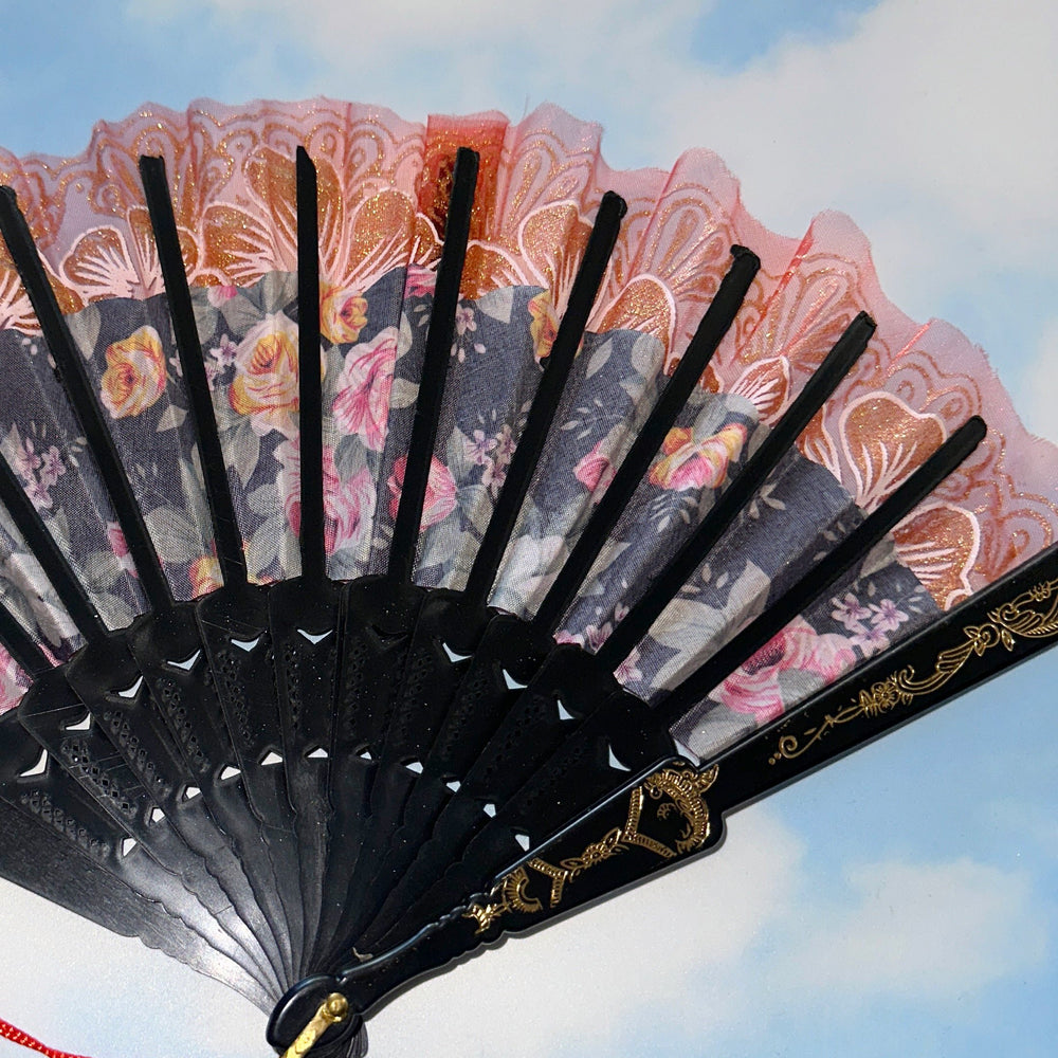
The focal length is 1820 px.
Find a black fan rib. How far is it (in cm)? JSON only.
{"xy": [194, 371], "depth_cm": 44.5}
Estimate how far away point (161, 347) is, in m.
0.454
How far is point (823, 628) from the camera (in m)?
0.444
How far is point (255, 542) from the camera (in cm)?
44.7
